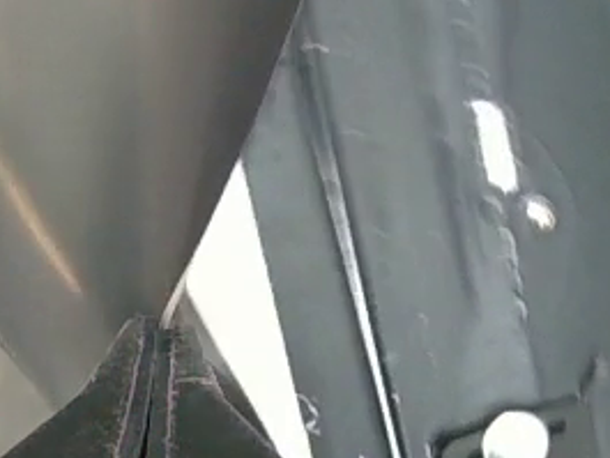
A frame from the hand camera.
(1) distance from camera to the spot at pixel column 127, row 346 (centimeters)? Round it. Digits only.
Solution: 13
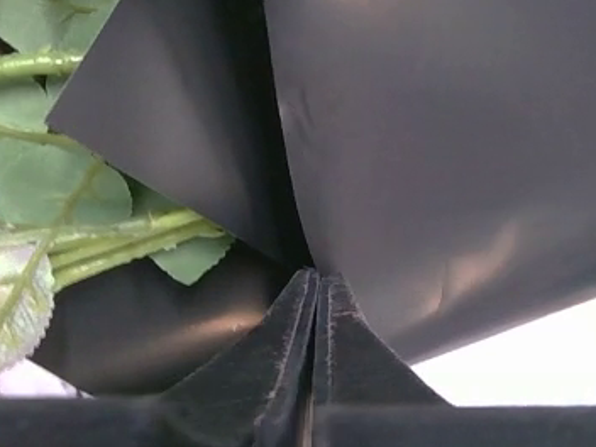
(2) distance from camera to the spot at pixel column 364, row 293 (centimeters)? Round it. Digits only.
Solution: 16
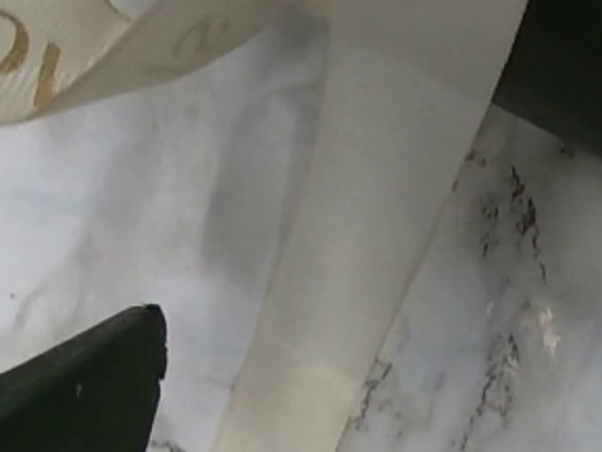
(3) distance from camera to the spot at pixel column 201, row 115 (centimeters)? Round it. Digits only.
Solution: 16
